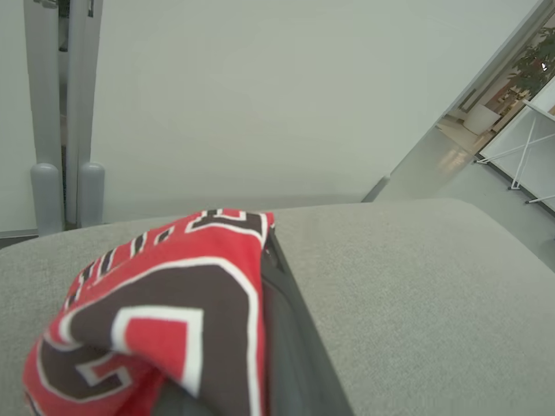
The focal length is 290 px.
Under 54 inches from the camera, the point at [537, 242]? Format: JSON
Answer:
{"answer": false}
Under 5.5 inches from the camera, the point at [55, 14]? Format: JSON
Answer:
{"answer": false}
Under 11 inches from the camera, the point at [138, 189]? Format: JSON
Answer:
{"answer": false}
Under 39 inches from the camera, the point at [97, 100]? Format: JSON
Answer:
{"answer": true}
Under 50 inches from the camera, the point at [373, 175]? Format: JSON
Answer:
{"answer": true}
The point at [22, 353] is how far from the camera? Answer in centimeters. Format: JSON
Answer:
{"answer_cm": 17.1}
